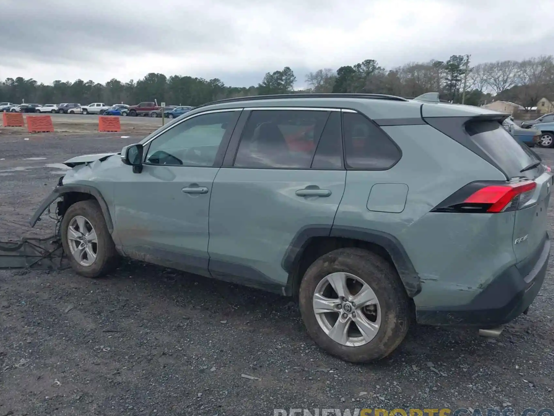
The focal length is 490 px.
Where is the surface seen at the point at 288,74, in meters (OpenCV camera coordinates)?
(1.05, -12.46, 45.99)

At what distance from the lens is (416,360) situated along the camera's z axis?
3493 millimetres

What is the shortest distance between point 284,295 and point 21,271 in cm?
302

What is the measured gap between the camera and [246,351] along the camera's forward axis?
361cm

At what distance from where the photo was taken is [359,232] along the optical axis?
323cm

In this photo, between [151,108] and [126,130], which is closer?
[126,130]

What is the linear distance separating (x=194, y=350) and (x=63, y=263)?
95.8 inches

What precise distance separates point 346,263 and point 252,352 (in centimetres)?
98

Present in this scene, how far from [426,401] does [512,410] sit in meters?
0.50

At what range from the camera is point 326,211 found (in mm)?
3350

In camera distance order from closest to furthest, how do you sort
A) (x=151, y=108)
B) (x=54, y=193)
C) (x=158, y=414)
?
(x=158, y=414), (x=54, y=193), (x=151, y=108)

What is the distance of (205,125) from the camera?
430 centimetres

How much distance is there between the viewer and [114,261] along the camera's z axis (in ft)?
16.1

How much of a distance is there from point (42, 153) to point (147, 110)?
144 ft

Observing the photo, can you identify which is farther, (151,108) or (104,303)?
(151,108)

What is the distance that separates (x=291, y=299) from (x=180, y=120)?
1.93 m

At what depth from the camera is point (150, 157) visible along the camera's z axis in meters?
4.50

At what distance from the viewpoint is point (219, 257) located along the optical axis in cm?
395

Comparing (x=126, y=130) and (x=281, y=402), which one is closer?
(x=281, y=402)

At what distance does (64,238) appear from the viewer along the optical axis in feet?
16.8

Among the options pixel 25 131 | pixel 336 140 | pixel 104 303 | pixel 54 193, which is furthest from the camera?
pixel 25 131

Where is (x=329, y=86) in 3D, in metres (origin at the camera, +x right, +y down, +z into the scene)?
(3.08, -7.08, 28.71)

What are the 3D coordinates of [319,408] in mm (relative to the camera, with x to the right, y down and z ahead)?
(259, 1204, 2955)
